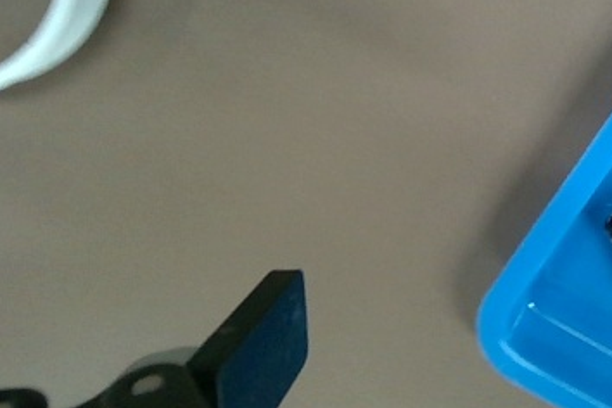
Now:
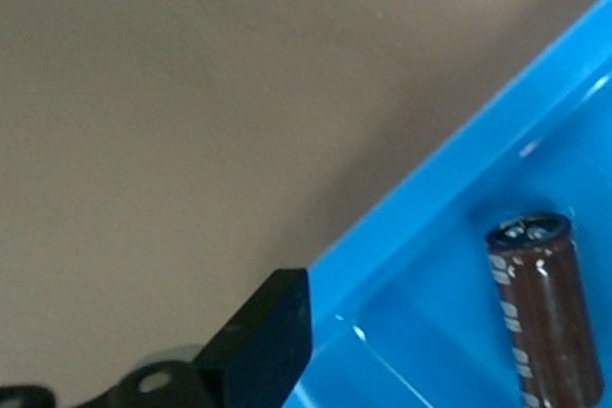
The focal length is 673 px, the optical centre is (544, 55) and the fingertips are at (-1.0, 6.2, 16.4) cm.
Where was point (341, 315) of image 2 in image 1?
[523, 300]
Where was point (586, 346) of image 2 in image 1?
out of view
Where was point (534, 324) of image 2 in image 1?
out of view
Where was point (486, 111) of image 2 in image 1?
[591, 147]
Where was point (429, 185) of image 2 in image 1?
[565, 208]
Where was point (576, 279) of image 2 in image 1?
out of view
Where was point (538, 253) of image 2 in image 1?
out of view
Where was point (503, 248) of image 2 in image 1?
out of view
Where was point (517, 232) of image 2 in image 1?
out of view
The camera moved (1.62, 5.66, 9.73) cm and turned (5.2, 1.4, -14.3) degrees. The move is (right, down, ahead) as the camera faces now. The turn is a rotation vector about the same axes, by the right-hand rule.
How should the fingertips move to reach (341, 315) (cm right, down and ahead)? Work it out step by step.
Match in image 1: (523, 300)
Lens distortion: small
Corrected for the turn = (523, 300) rotated by (-5.2, -1.4, 14.3) degrees = (435, 356)
Shift in x = 435 - 341 = 94 px
Pixels from centre = 435 - 544 = -109 px
Depth = (focal length × move right - pixels from centre × move ahead) / shift = (673 × 1.62 - (-109) × 9.73) / 94 = (1090.26 - (-1060.57)) / 94 = 2150.83 / 94 = 22.9 cm
Right of the camera = (x - centre x) × depth / focal length = (341 - 544) × 22.9 / 673 = -6.9 cm
Down from the camera = (y - centre y) × depth / focal length = (315 - 55) × 22.9 / 673 = 8.8 cm
Offset = (right, down, depth) - fingertips = (-6.9, 8.8, 22.9) - (-1.0, 6.2, 16.4) = (-5.9, 2.6, 6.5) cm
Between the fingers? no
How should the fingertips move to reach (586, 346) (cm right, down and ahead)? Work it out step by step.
Match in image 1: out of view, so can't triangulate
Depth by eye ≈ 22.0 cm
Right of the camera = (x - centre x) × depth / focal length = (586 - 544) × 22.0 / 673 = 1.4 cm
Down from the camera = (y - centre y) × depth / focal length = (346 - 55) × 22.0 / 673 = 9.5 cm
Offset = (right, down, depth) - fingertips = (1.4, 9.5, 22.0) - (-1.0, 6.2, 16.4) = (2.4, 3.3, 5.6) cm
Between the fingers? no
